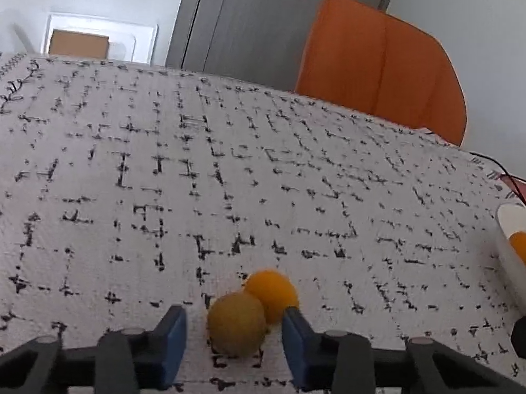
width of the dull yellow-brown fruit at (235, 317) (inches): 1
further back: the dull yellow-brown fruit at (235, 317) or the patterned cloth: patterned cloth
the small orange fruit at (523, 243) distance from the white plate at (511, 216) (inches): 2
